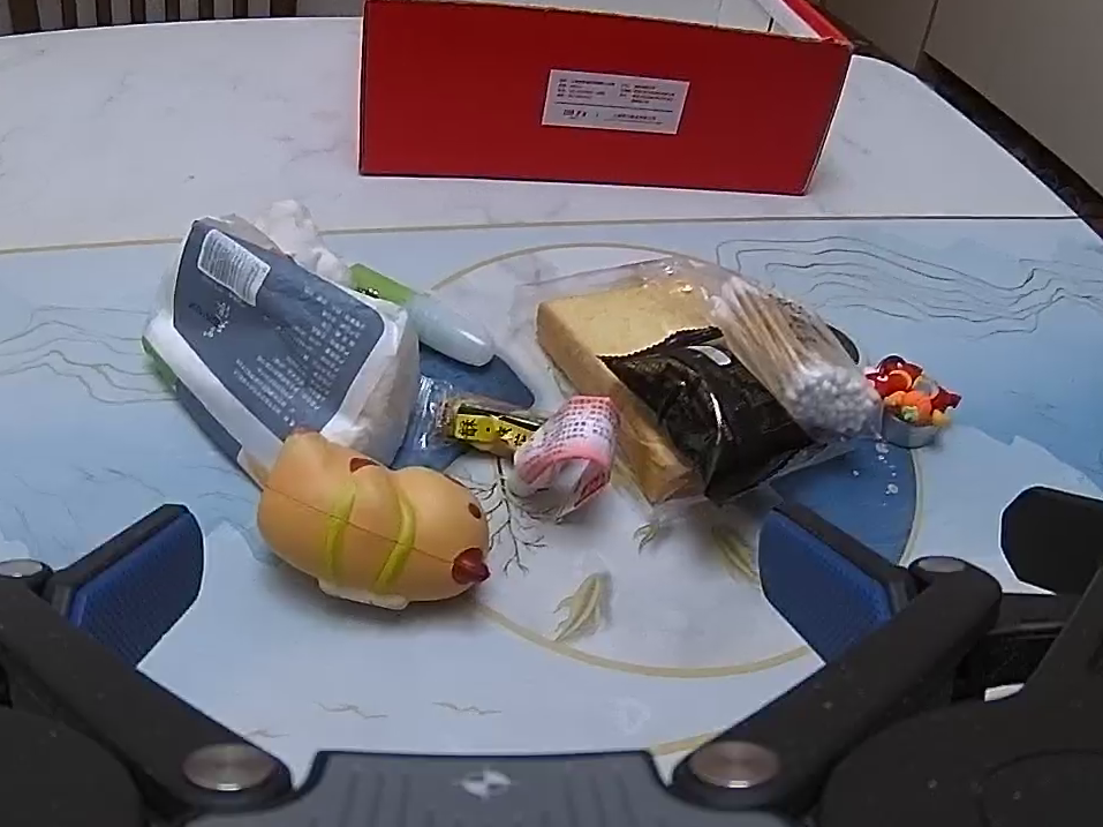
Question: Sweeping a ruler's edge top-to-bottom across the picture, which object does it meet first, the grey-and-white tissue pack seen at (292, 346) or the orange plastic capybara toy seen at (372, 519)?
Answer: the grey-and-white tissue pack

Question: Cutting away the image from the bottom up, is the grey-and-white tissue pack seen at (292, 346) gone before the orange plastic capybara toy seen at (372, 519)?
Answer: no

